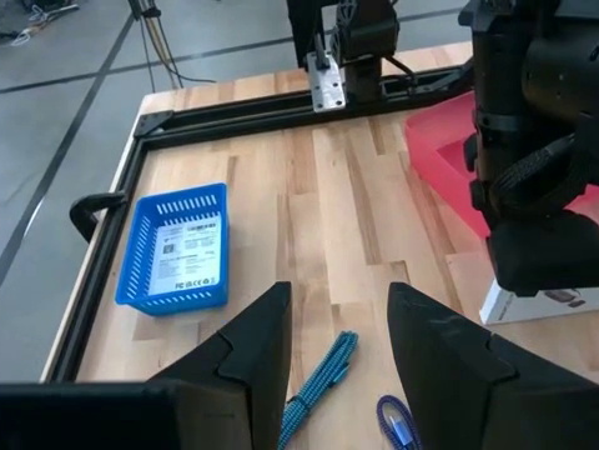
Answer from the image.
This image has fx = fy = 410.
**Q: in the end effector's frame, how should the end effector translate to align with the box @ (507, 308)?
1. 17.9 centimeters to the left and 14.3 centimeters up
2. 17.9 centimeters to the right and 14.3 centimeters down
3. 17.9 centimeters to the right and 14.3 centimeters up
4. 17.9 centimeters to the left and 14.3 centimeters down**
2

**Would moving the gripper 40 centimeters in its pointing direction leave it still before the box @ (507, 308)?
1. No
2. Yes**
1

